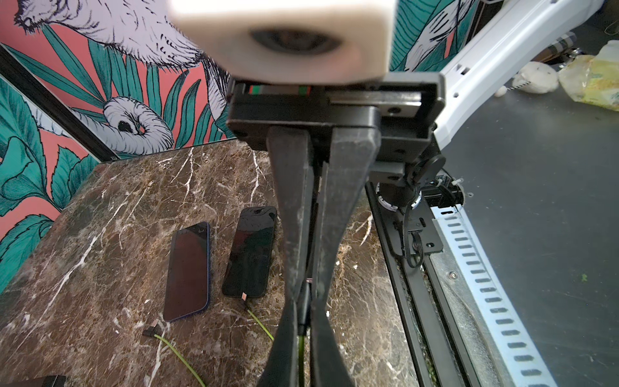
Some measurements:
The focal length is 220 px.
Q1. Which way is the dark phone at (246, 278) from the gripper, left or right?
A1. left

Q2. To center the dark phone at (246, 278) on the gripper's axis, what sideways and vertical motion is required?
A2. 9.0 cm left, then 18.3 cm down

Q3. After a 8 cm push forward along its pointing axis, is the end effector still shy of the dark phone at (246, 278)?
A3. Yes

